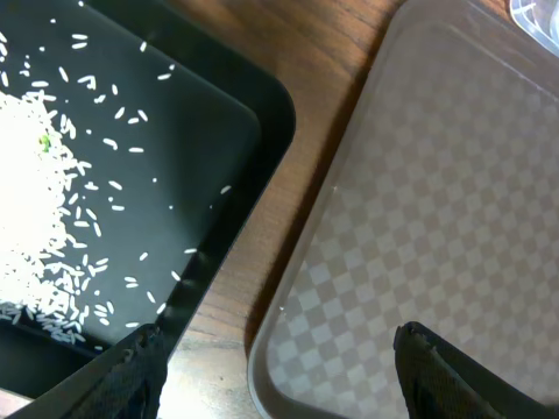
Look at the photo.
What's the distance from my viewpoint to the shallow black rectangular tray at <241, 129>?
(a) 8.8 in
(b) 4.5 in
(a) 8.8 in
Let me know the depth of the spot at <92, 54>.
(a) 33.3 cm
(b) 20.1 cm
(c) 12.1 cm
(b) 20.1 cm
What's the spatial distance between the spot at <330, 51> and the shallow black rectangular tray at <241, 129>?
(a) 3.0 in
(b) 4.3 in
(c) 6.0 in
(a) 3.0 in
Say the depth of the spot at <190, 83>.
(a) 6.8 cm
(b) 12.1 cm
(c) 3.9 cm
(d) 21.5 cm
(d) 21.5 cm
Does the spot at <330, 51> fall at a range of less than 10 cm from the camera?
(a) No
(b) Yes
(a) No
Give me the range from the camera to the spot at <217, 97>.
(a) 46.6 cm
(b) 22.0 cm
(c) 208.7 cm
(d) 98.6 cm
(b) 22.0 cm
